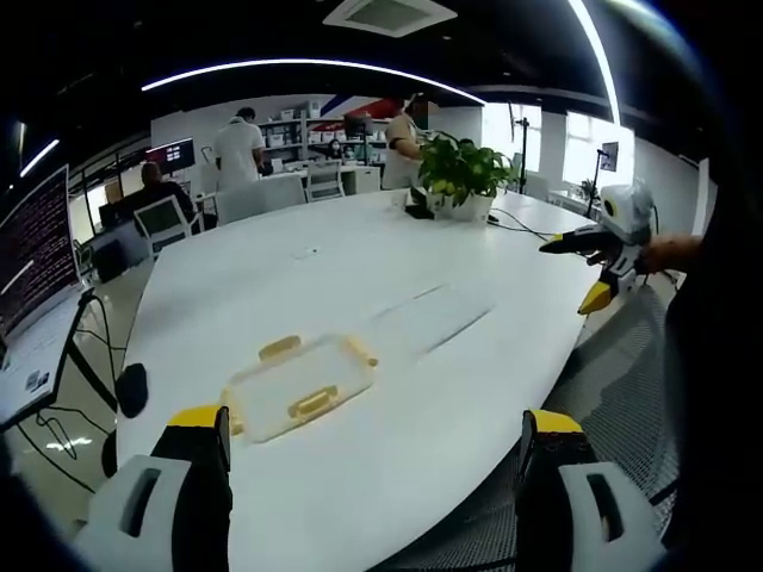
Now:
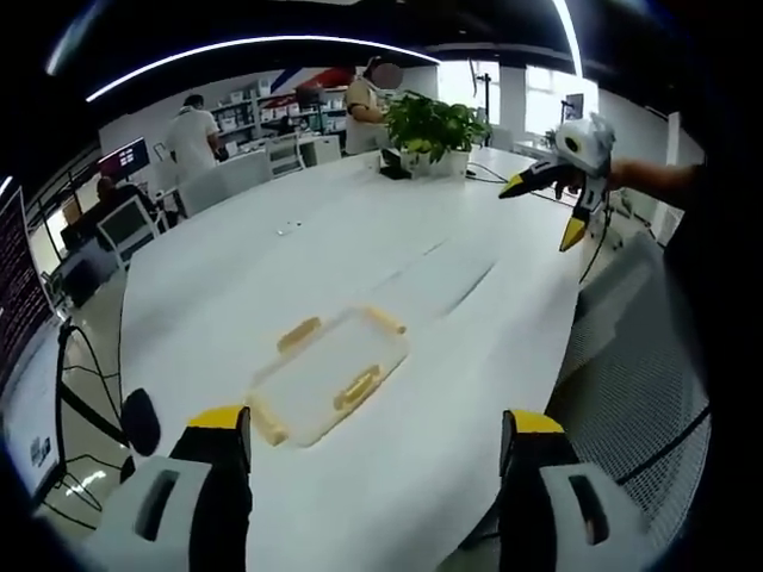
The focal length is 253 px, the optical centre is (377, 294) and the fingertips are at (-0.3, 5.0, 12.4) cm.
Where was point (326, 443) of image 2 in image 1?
[275, 444]
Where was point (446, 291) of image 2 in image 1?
[430, 332]
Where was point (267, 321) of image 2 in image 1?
[260, 331]
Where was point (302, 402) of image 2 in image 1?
[266, 405]
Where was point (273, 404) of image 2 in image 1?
[241, 402]
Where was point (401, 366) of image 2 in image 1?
[364, 393]
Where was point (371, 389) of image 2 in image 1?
[329, 406]
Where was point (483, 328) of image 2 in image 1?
[456, 373]
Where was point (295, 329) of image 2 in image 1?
[276, 342]
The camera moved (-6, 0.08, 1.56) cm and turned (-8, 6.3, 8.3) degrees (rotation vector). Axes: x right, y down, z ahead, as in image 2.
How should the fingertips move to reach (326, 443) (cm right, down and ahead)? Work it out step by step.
Same point in image 1: (275, 444)
Lens distortion: too large to triangulate
Depth ≈ 20.7 cm
Right of the camera ≈ -4.9 cm
Down from the camera ≈ 14.2 cm
From the fingertips = (right, down, depth) − fingertips = (-4.9, 14.2, 20.7) − (-0.3, 5.0, 12.4) = (-4.6, 9.2, 8.3) cm
Between the fingers? no
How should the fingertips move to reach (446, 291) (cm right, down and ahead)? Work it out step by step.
Same point in image 1: (430, 332)
Lens distortion: small
Corrected for the turn = (430, 332) rotated by (8, -6.3, -8.3) degrees = (403, 290)
Parallax in x = 403 − 446 = -43 px
Pixels from centre = 403 − 377 = 26 px
Depth = (focal length × move right − pixels from centre × move ahead) ÷ parallax = (253 × (-6) − 26 × 1.56) ÷ (-43) = (-1518 − 40.56) ÷ (-43) = -1558.56 ÷ (-43) = 36.2 cm
Right of the camera ≈ 10.2 cm
Down from the camera ≈ -0.5 cm
From the fingertips = (right, down, depth) − fingertips = (10.2, -0.5, 36.2) − (-0.3, 5.0, 12.4) = (10.5, -5.5, 23.8) cm
Between the fingers? no
